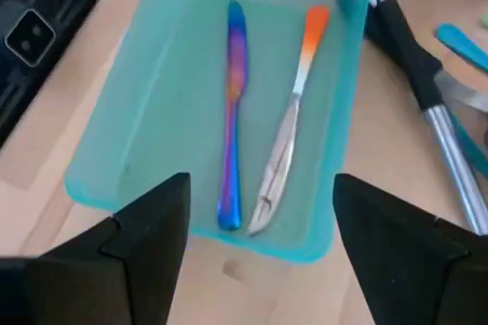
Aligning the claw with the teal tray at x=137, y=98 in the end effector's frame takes 103 mm left and 37 mm down.
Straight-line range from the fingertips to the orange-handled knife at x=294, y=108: 221 mm.
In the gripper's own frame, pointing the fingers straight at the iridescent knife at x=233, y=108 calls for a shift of 11 mm left and 42 mm down.
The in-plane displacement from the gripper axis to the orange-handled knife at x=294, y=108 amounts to 45 mm right and 41 mm down.
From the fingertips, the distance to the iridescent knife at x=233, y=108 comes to 219 mm.
